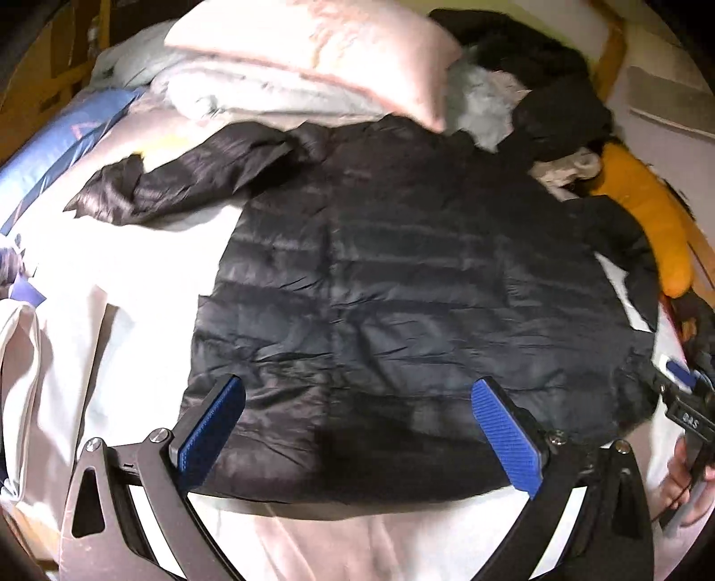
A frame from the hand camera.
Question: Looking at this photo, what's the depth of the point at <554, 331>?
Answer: 0.224 metres

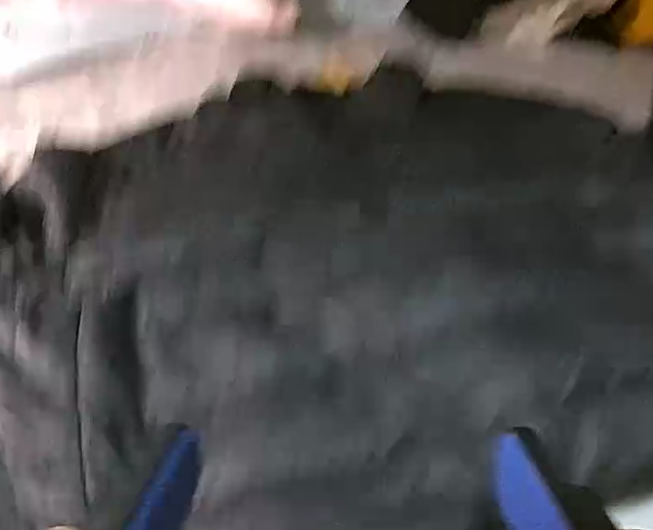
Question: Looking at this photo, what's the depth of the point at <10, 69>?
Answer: 0.571 metres

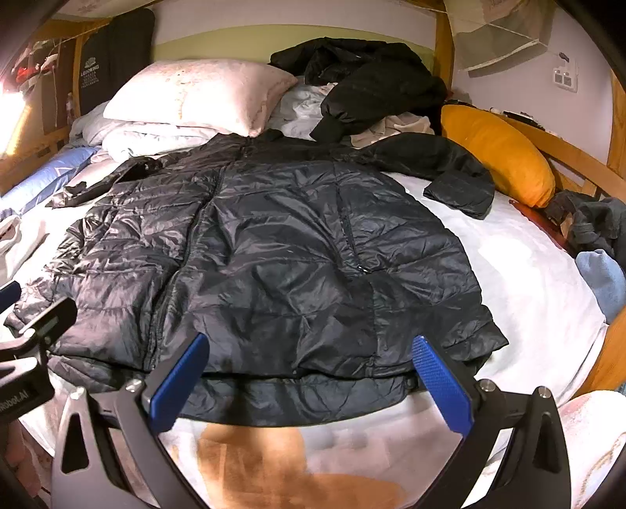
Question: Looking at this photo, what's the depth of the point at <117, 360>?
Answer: 0.127 metres

